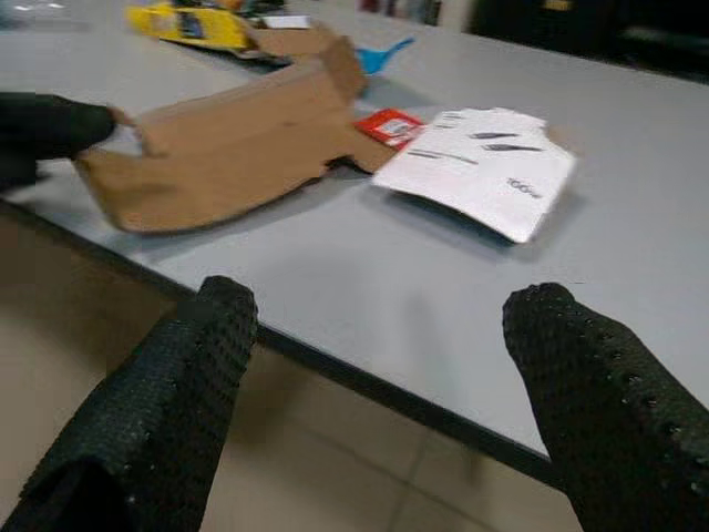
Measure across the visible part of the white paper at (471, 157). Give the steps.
True size ≈ 10.0 cm
Edges: (419, 136), (559, 193)
Apparent size = √((559 − 419)² + (193 − 136)²) = 151 px
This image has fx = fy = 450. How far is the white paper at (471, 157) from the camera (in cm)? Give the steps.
Distance from the camera = focal length × true size ÷ apparent size = 450 × 10.0 ÷ 151 = 29.8 cm
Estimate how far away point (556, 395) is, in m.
0.080
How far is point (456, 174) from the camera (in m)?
0.274
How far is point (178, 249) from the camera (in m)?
0.225
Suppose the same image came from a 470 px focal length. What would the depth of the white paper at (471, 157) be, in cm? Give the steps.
Distance from the camera = focal length × true size ÷ apparent size = 470 × 10.0 ÷ 151 = 31.1 cm
